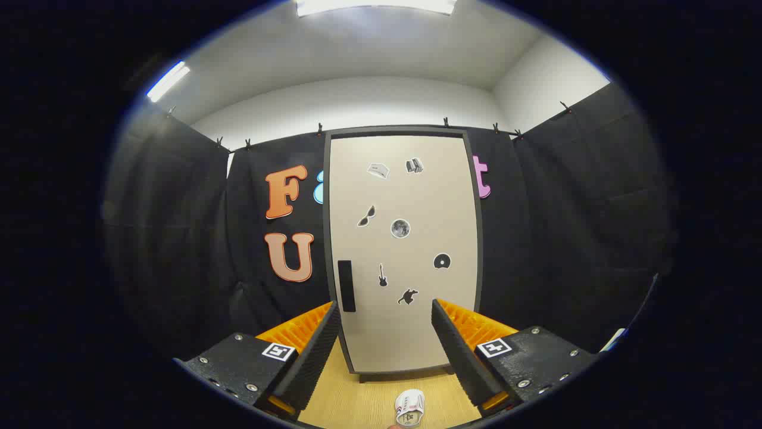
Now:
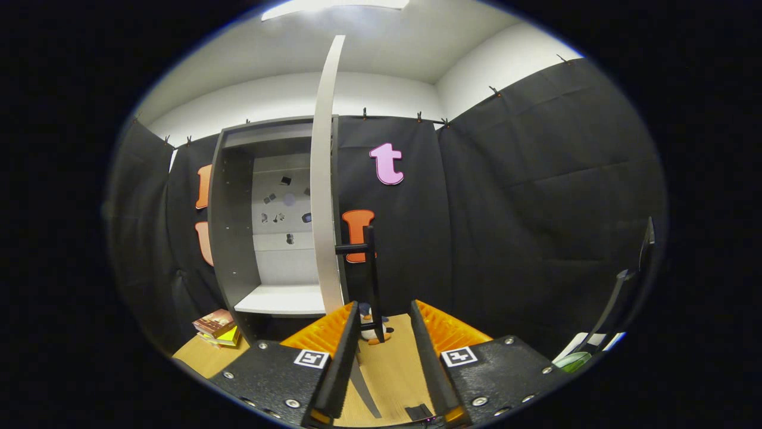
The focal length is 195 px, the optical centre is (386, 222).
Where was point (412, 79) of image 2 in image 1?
[471, 85]
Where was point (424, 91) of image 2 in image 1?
[482, 98]
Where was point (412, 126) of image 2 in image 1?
[492, 137]
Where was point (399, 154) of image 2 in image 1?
[485, 167]
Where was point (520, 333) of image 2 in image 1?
[576, 336]
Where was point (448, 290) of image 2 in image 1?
[523, 299]
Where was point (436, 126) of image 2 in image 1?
[511, 138]
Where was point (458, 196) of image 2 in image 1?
[537, 210]
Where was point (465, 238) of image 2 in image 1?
[544, 250]
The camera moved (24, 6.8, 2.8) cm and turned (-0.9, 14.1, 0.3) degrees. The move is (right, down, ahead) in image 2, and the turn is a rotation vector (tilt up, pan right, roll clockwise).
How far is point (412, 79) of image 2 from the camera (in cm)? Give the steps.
Same point in image 1: (471, 85)
Lens distortion: too large to triangulate
Depth ≈ 154.8 cm
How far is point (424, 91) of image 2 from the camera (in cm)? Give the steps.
Same point in image 1: (482, 98)
Lens distortion: too large to triangulate
Depth ≈ 155.6 cm
